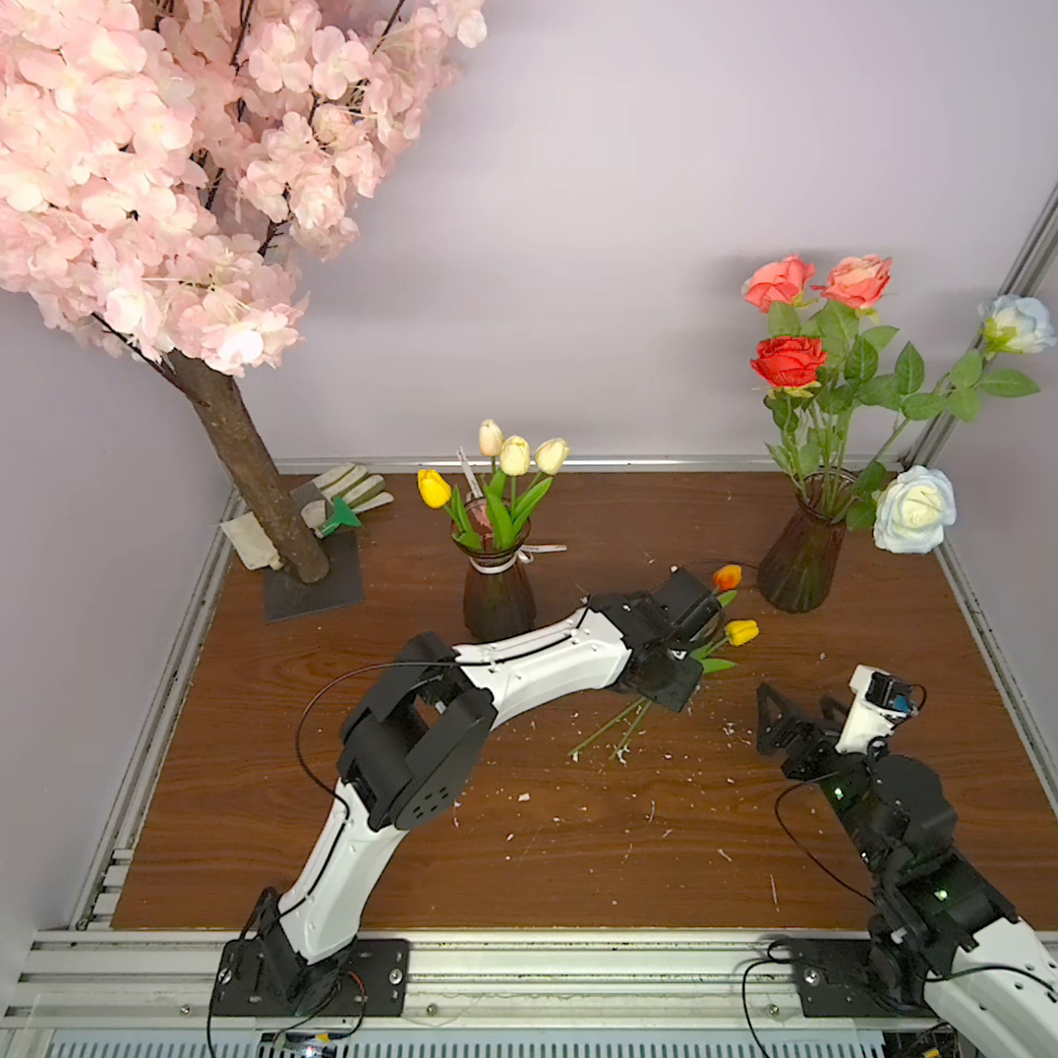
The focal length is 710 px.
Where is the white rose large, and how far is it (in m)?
(912, 512), 0.705 m
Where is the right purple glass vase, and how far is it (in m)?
(796, 569), 0.978 m
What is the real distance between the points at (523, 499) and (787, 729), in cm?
38.6
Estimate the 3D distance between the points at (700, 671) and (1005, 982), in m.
0.38
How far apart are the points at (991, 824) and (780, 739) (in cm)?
34.5
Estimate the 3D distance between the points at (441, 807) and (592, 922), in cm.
33.8
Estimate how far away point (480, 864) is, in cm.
82.7
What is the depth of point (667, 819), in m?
0.86
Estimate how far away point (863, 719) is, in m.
0.72
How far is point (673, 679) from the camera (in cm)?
82.1
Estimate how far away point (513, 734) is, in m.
0.93
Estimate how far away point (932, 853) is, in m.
0.63
